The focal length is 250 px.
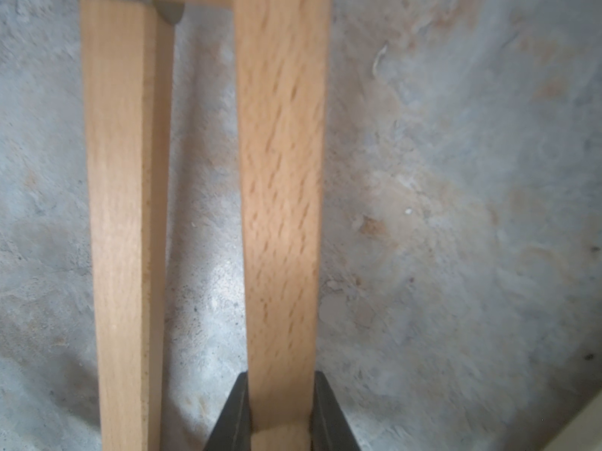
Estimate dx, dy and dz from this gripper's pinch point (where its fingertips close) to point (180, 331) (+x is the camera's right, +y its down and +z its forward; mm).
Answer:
(-49, -9, 17)

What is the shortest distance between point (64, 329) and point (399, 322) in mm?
163

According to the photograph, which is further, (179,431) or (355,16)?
(179,431)

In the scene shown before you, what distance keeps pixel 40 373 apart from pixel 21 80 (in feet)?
0.46

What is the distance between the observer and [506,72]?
3.24 inches

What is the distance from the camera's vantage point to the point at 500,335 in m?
0.09

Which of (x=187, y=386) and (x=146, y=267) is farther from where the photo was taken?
(x=187, y=386)

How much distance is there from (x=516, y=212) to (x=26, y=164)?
0.670 feet

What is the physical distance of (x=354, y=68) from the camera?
88 mm

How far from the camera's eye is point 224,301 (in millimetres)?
105

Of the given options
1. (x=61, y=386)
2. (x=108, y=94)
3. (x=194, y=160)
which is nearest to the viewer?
(x=108, y=94)

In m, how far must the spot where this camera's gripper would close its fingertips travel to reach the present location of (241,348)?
0.02

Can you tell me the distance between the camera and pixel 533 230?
86 mm

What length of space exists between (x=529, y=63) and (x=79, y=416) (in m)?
0.24

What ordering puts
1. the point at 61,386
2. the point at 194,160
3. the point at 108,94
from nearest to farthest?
1. the point at 108,94
2. the point at 194,160
3. the point at 61,386

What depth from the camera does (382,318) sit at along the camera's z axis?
9.6cm

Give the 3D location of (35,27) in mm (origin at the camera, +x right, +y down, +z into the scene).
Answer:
(-115, -81, 104)

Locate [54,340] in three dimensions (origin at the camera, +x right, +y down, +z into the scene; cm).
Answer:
(-13.2, 5.7, 12.3)

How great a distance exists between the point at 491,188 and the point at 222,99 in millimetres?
97

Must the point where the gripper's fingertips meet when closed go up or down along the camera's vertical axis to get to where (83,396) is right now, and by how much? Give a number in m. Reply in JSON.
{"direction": "down", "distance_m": 0.032}

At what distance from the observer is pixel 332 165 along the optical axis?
0.09 metres

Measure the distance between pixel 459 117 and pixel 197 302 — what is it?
4.60 inches

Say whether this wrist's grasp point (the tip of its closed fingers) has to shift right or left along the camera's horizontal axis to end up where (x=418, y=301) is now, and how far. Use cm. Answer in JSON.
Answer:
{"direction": "right", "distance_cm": 4.9}

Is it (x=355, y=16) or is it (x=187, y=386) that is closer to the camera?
(x=355, y=16)

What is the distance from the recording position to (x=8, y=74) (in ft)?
0.36

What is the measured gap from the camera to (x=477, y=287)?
0.09 metres

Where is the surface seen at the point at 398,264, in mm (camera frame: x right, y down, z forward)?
(34, 13, 93)
